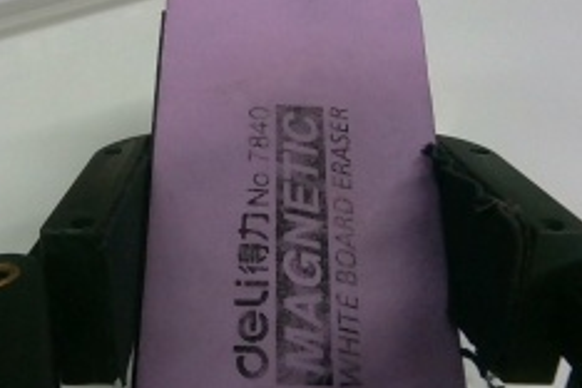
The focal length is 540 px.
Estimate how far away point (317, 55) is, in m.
0.094
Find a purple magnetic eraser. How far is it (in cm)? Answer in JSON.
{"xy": [299, 364], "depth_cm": 7.5}
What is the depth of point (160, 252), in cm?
8.0
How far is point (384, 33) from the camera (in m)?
0.097
